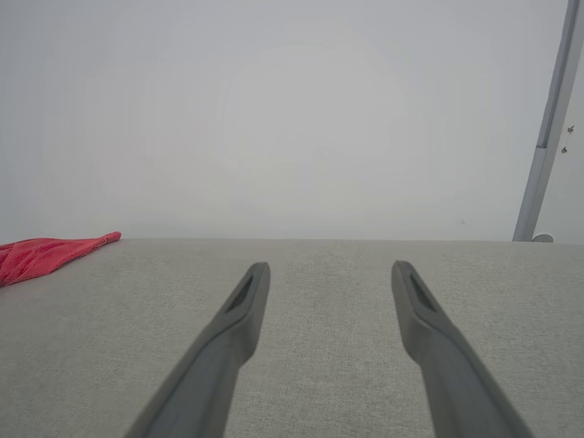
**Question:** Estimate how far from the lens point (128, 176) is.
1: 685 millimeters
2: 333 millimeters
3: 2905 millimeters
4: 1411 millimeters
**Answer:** 1

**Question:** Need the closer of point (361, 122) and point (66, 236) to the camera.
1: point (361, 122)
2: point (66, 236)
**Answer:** 1

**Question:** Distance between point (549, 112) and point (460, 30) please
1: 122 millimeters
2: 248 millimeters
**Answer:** 2

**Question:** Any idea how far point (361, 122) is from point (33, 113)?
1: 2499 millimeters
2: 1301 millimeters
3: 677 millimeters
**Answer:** 3

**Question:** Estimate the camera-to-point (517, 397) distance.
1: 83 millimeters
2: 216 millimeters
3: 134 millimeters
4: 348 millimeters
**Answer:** 2

